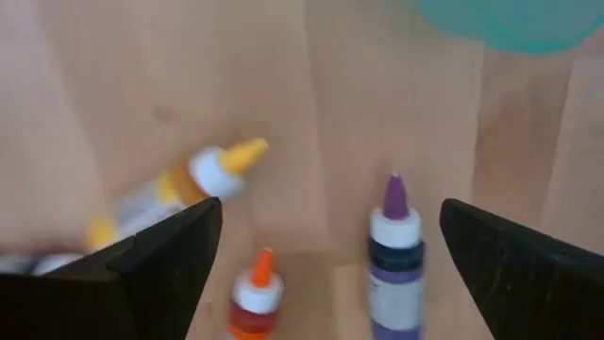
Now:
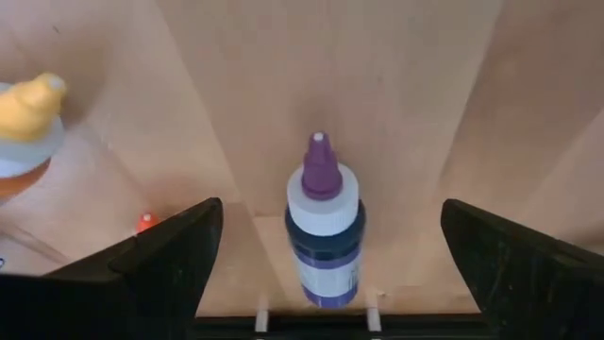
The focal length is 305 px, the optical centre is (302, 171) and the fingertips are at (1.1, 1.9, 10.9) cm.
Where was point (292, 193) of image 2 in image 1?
[375, 215]
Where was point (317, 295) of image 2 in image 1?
[385, 327]
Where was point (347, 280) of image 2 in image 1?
[412, 309]
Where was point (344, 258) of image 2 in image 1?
[411, 273]
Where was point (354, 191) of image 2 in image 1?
[417, 220]
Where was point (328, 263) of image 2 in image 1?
[398, 277]
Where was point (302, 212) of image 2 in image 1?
[382, 224]
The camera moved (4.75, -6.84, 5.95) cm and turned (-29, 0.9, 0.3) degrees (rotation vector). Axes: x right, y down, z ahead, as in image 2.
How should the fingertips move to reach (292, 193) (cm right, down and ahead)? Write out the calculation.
In image 1: (375, 215)
Lens distortion: small
Corrected for the turn = (375, 215) rotated by (29, -0.9, -0.3) degrees = (374, 55)
Disparity in y = 55 - 193 = -138 px
Pixels from centre = 55 - 171 = -116 px
Depth = (focal length * move down - pixels from centre * move ahead) / disparity = (305 * (-6.84) - (-116) * 5.95) / (-138) = (-2086.2 - (-690.2)) / (-138) = -1396 / (-138) = 10.1 cm
Right of the camera = (x - centre x) * depth / focal length = (292 - 302) * 10.1 / 305 = -0.3 cm
Down from the camera = (y - centre y) * depth / focal length = (193 - 171) * 10.1 / 305 = 0.7 cm
Offset = (right, down, depth) - fingertips = (-0.3, 0.7, 10.1) - (1.1, 1.9, 10.9) = (-1.4, -1.2, -0.8) cm
Would closing now pinch that exact spot? maybe
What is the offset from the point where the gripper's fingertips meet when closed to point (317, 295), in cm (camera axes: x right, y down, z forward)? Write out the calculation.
In image 1: (385, 327)
Lens distortion: small
Corrected for the turn = (385, 327) rotated by (29, -0.9, -0.3) degrees = (371, 160)
Disparity in y = 160 - 295 = -135 px
Pixels from centre = 160 - 171 = -11 px
Depth = (focal length * move down - pixels from centre * move ahead) / disparity = (305 * (-6.84) - (-11) * 5.95) / (-135) = (-2086.2 - (-65.45)) / (-135) = -2020.75 / (-135) = 15.0 cm
Right of the camera = (x - centre x) * depth / focal length = (317 - 302) * 15.0 / 305 = 0.7 cm
Down from the camera = (y - centre y) * depth / focal length = (295 - 171) * 15.0 / 305 = 6.1 cm
Offset = (right, down, depth) - fingertips = (0.7, 6.1, 15.0) - (1.1, 1.9, 10.9) = (-0.4, 4.2, 4.1) cm
Would closing now pinch that exact spot? no
